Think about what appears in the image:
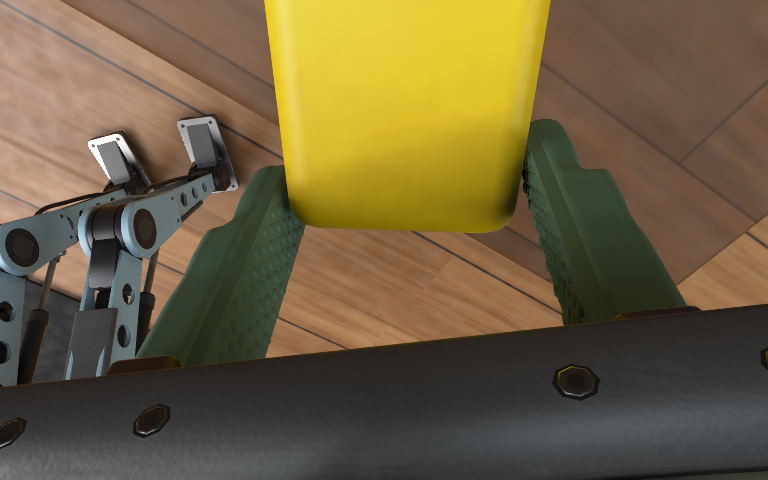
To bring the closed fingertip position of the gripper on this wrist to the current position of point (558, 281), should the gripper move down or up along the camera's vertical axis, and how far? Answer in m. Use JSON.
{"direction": "down", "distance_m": 0.026}

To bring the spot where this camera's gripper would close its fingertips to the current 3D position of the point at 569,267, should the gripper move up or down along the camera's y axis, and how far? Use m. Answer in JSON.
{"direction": "down", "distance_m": 0.023}

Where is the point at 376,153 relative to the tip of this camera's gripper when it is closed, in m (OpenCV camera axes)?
(-0.008, -0.002, -0.026)

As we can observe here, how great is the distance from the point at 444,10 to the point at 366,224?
5.5 centimetres

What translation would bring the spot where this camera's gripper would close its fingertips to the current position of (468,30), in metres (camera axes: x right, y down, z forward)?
(0.011, -0.024, -0.044)

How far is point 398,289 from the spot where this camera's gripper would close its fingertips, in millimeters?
1394

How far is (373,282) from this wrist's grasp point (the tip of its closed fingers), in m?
1.38

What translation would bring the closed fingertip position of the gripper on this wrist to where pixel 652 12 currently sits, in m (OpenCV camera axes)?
(0.172, -0.133, 0.205)

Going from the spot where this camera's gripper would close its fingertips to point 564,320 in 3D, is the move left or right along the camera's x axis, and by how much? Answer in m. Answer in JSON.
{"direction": "right", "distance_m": 0.029}

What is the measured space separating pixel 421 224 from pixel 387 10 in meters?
0.05

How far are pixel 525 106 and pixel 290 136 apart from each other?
0.176ft

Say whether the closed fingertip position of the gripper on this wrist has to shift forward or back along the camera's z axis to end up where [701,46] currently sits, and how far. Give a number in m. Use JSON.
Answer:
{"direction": "forward", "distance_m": 0.217}

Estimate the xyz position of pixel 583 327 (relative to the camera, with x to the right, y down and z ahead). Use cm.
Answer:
(2.4, 1.0, 6.4)

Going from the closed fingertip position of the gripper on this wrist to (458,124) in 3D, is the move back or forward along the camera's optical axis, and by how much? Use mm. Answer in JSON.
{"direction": "back", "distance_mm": 32}

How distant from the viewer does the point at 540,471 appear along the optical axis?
0.05m

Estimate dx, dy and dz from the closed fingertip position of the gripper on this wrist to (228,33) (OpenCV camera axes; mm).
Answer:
(-113, -123, 218)

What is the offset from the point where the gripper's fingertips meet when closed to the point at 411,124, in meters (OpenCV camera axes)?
(0.000, -0.008, -0.031)

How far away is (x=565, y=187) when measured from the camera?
0.11 meters

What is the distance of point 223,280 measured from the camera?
11.1 centimetres

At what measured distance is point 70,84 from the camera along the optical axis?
1.20 metres
